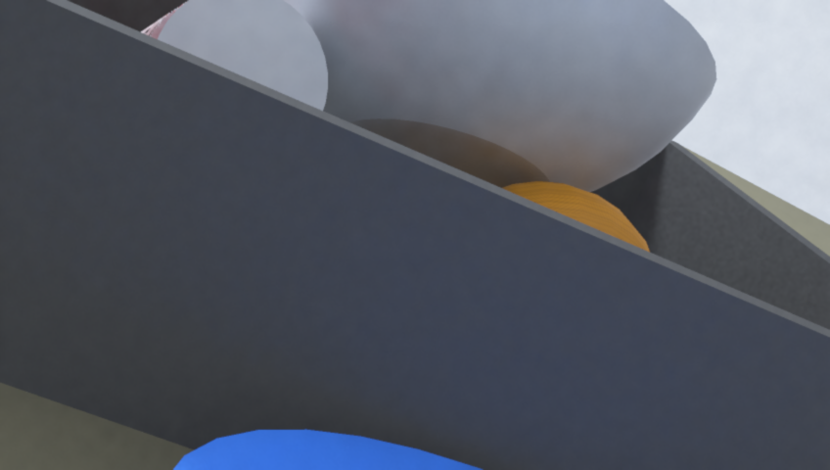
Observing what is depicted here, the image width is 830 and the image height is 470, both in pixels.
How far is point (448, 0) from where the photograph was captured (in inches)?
18.46

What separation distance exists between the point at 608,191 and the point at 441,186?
297 millimetres

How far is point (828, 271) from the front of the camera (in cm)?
54.7

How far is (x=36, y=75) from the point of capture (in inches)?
13.80

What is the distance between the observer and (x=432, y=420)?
0.40 m

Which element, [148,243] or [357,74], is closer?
[148,243]

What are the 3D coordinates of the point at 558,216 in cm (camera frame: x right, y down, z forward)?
(3.1, -0.4, 39.2)

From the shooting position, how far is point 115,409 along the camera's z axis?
37.7cm

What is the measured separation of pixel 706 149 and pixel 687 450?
290.4cm

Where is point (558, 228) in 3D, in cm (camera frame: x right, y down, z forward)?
(3.0, -0.1, 38.8)

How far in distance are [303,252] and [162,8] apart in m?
0.25

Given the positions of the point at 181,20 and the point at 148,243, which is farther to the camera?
the point at 181,20

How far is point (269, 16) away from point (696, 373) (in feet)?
0.49

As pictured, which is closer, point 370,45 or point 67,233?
point 67,233

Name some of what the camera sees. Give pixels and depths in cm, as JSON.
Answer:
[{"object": "bowl", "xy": [516, 81], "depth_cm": 47.7}]

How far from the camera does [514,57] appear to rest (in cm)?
47.3

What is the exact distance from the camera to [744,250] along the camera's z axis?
0.59 m

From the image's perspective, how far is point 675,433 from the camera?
1.351 feet
